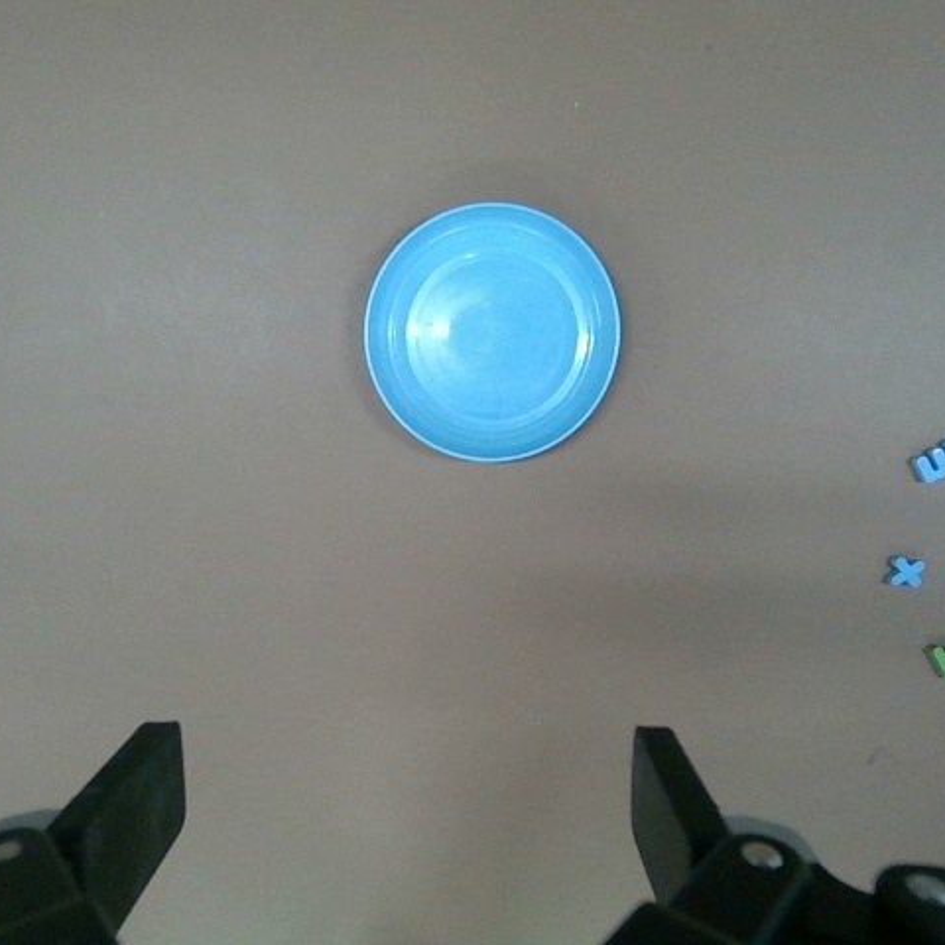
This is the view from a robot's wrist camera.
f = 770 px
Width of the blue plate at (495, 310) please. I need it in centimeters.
Around 20.0 centimeters across.
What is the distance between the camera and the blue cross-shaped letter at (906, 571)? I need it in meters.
Approximately 0.633 meters.
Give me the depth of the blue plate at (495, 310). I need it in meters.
The camera is 0.612 meters from the blue plate at (495, 310).
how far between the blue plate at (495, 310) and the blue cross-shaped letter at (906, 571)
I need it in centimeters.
approx 40.6 centimeters
